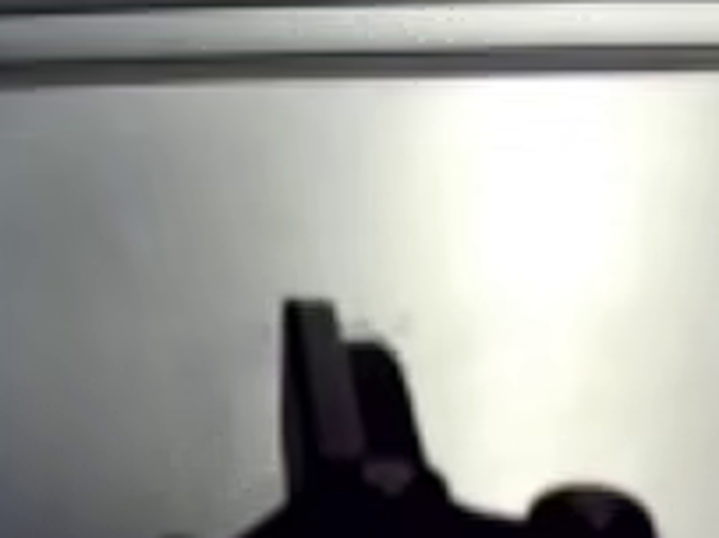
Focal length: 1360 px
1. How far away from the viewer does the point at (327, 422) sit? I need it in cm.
13.8 cm.
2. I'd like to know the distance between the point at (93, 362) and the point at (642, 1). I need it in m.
0.272 m.
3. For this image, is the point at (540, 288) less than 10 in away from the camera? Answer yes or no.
No.
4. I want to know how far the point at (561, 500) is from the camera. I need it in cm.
12.5 cm.
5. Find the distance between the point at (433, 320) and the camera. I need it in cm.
57.2 cm.
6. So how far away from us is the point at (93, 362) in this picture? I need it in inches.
22.4 in.
